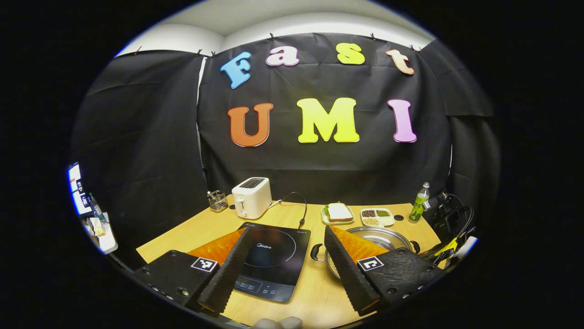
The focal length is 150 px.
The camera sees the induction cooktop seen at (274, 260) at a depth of 30.9 centimeters.
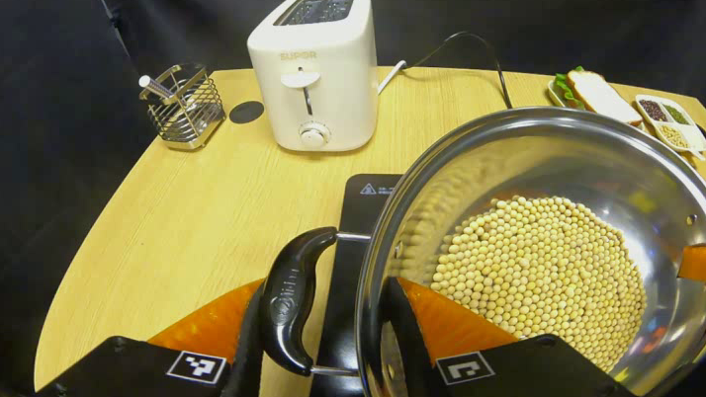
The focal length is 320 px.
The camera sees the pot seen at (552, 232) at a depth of 19.5 centimeters.
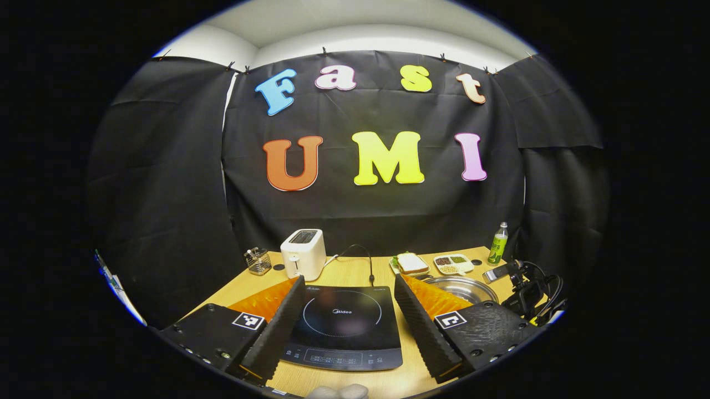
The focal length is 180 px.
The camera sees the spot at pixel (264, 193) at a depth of 78.2 centimeters.
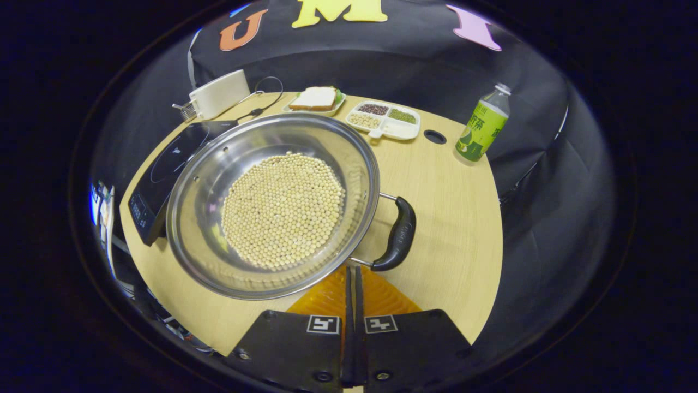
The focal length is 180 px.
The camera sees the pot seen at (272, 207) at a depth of 20.6 centimeters.
